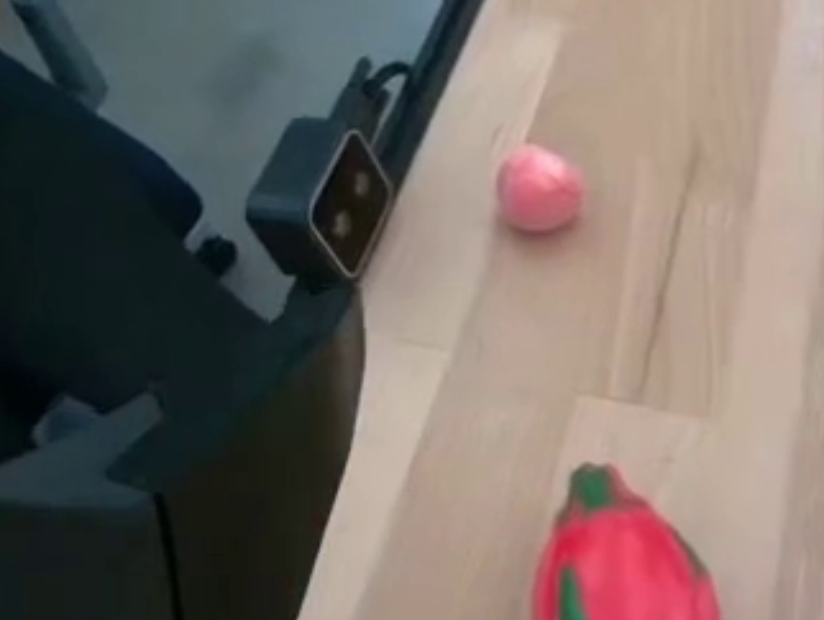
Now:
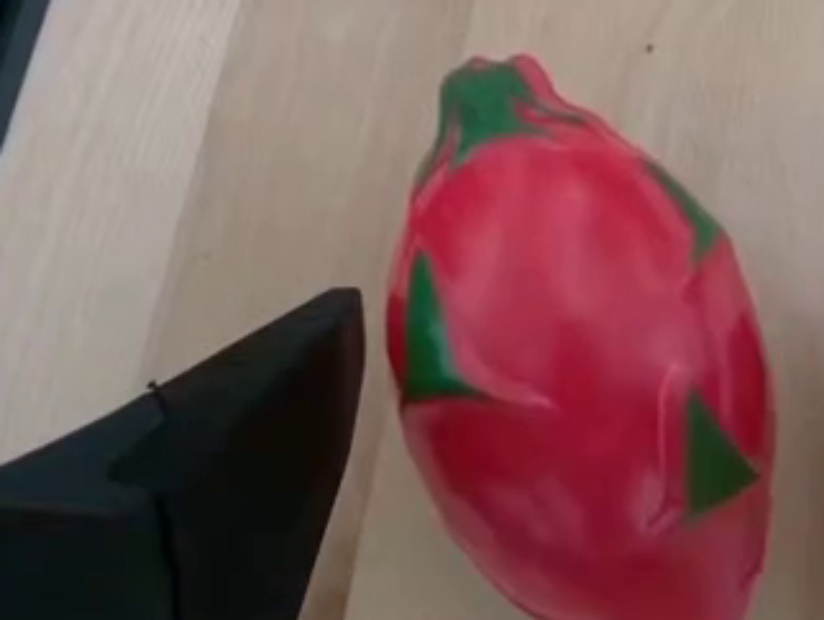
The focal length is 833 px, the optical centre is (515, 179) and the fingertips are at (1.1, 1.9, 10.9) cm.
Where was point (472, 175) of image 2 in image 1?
[585, 529]
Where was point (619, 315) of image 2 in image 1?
[656, 612]
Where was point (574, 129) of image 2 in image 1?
[636, 507]
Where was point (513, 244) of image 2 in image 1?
[610, 570]
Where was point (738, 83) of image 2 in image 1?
[715, 487]
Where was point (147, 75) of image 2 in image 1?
[375, 436]
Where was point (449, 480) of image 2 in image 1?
out of view
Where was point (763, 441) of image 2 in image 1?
out of view
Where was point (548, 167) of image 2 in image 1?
[624, 528]
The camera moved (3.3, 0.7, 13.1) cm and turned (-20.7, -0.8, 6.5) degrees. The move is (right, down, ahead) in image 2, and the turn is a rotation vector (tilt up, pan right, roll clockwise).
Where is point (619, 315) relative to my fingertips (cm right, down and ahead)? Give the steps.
In image 1: (656, 612)
Lens distortion: too large to triangulate
Depth by eye ≈ 8.6 cm
Right of the camera = (x − centre x) × depth ÷ focal length = (619 − 515) × 8.6 ÷ 833 = 1.1 cm
Down from the camera = (y − centre y) × depth ÷ focal length = (315 − 179) × 8.6 ÷ 833 = 1.4 cm
Offset = (right, down, depth) − fingertips = (1.1, 1.4, 8.6) − (1.1, 1.9, 10.9) = (0.0, -0.5, -2.3) cm
Would the fingertips close on that exact spot? maybe
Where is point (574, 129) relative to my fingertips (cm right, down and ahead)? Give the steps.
In image 1: (636, 507)
Lens distortion: small
Without the rotation = (636, 507) rotated by (20.7, 0.8, -6.5) degrees = (657, 176)
Shift in x = 657 − 574 = 83 px
Pixels from centre = 657 − 515 = 142 px
Depth = (focal length × move right − pixels from centre × move ahead) ÷ shift = (833 × 3.3 − 142 × 13.1) ÷ 83 = (2748.9 − 1860.2) ÷ 83 = 888.7 ÷ 83 = 10.7 cm
Right of the camera = (x − centre x) × depth ÷ focal length = (574 − 515) × 10.7 ÷ 833 = 0.8 cm
Down from the camera = (y − centre y) × depth ÷ focal length = (129 − 179) × 10.7 ÷ 833 = -0.6 cm
Offset = (right, down, depth) − fingertips = (0.8, -0.6, 10.7) − (1.1, 1.9, 10.9) = (-0.3, -2.5, -0.2) cm
Would the fingertips close on that exact spot? no
